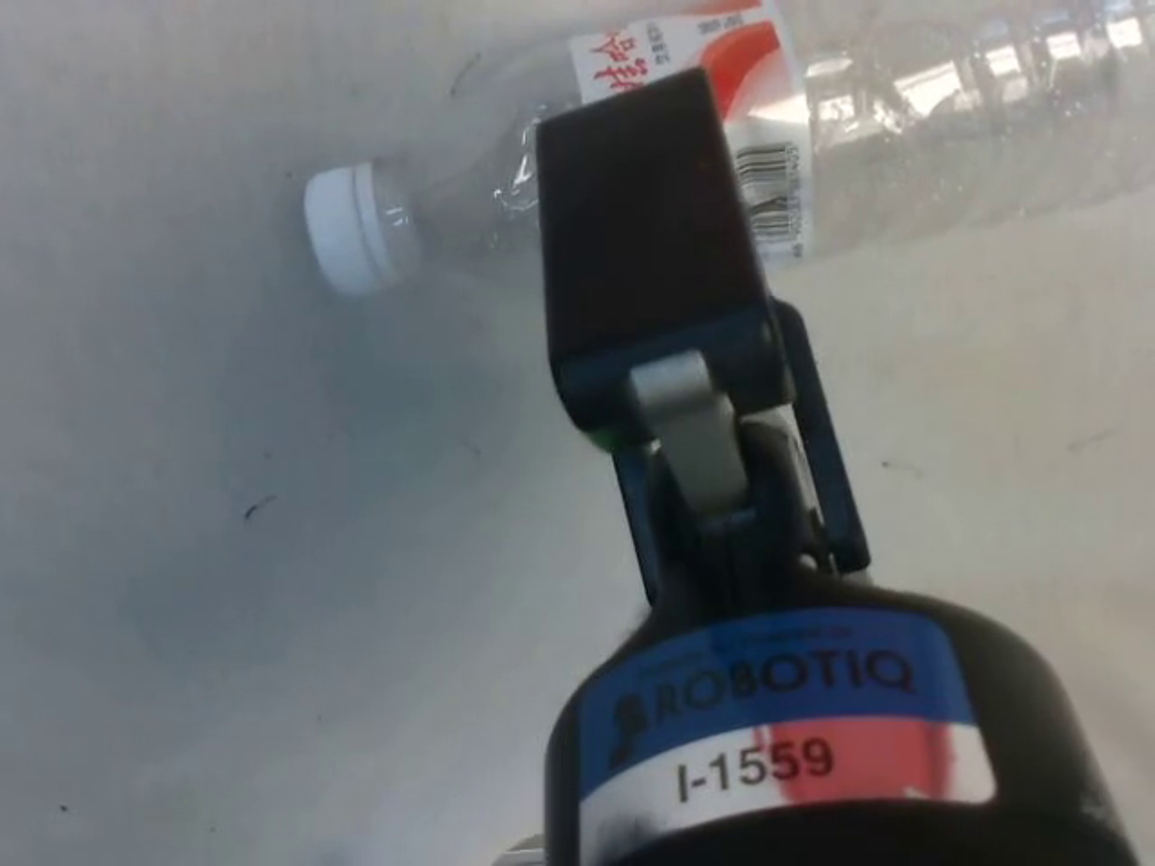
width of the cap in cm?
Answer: 2.6
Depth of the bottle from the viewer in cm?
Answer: 24.7
